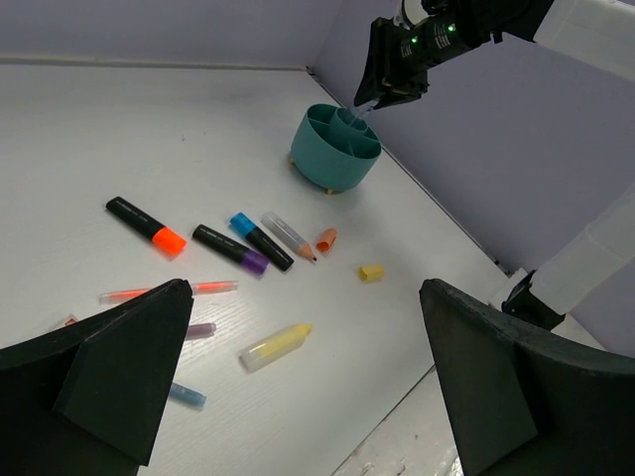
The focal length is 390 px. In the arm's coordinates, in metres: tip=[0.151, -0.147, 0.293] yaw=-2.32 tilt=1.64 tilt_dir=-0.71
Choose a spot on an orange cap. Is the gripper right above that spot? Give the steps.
Orange cap: at (164, 238)
Going straight down, the gripper lands at: (176, 466)
Offset right in the picture ≈ -0.075 m
Offset up in the picture ≈ 0.235 m
Picture right, in the arm's axes = (cos(yaw), sin(yaw)) = (cos(-2.32), sin(-2.32)) = (-0.681, -0.732)
Picture up, in the arm's axes = (-sin(yaw), cos(yaw)) = (0.732, -0.681)
Move = offset right × picture right + offset up × picture up = -0.075 × (-0.681, -0.732) + 0.235 × (0.732, -0.681) = (0.223, -0.105) m
Goal = tip + move = (0.151, -0.147) + (0.223, -0.105) = (0.374, -0.252) m
Distance to move = √(0.223² + (-0.105)²) = 0.246 m
Lined up (within 0.02 m)? 0.246 ≥ 0.02, so no
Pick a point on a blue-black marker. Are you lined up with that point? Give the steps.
Blue-black marker: at (241, 223)
Going straight down, the gripper lands at: (176, 466)
Offset right in the picture ≈ 0.012 m
Offset up in the picture ≈ 0.301 m
Picture right, in the arm's axes = (cos(yaw), sin(yaw)) = (cos(-2.32), sin(-2.32)) = (-0.681, -0.732)
Picture up, in the arm's axes = (-sin(yaw), cos(yaw)) = (0.732, -0.681)
Move = offset right × picture right + offset up × picture up = 0.012 × (-0.681, -0.732) + 0.301 × (0.732, -0.681) = (0.212, -0.214) m
Goal = tip + move = (0.151, -0.147) + (0.212, -0.214) = (0.363, -0.361) m
Distance to move = √(0.212² + (-0.214)²) = 0.301 m
Lined up (within 0.02 m)? 0.301 ≥ 0.02, so no
